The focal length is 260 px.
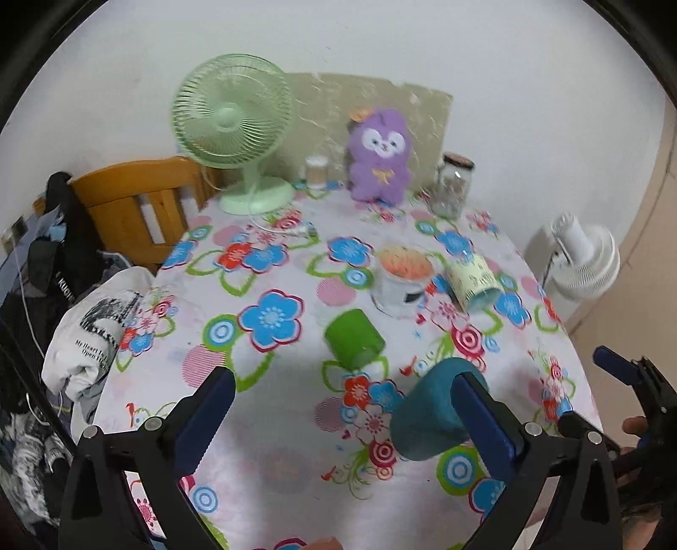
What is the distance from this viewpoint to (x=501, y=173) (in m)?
0.584

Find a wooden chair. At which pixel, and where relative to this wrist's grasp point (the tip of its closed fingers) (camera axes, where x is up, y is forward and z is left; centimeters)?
(140, 203), offset (31.9, 45.9, 62.2)

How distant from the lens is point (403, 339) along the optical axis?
12.36 inches

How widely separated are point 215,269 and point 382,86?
526mm

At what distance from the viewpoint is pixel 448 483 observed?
0.193 metres

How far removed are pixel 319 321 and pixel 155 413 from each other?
235mm

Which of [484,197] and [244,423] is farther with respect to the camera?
[484,197]

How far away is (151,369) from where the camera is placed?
9.84 inches

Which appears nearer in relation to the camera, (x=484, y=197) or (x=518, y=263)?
(x=518, y=263)

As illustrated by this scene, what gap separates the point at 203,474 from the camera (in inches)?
7.17

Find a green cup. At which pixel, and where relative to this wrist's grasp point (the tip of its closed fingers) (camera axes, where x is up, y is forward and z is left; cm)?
(354, 338), offset (-0.9, 12.6, -1.3)

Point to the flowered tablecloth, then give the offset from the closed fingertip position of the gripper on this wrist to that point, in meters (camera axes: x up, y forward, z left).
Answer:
(279, 401), offset (-0.076, 0.119, 0.064)

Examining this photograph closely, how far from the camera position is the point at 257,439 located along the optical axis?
0.218 m

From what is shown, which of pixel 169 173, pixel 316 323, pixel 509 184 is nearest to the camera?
pixel 316 323

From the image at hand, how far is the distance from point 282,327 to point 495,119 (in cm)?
70.5

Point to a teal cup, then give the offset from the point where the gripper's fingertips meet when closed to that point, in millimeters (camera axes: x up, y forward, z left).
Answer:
(427,410), offset (-43, 27, -59)

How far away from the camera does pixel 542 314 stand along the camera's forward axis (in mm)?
360

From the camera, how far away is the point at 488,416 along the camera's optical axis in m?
0.076

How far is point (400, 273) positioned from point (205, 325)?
0.253m

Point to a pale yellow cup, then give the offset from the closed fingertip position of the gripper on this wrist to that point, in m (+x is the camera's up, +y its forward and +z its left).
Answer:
(473, 281), offset (0.053, 0.186, -0.178)

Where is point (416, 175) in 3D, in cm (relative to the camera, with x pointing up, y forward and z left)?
(31.3, 60.9, -19.6)

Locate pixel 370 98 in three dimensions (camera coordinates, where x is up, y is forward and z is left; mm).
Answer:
(449, 467, -68)
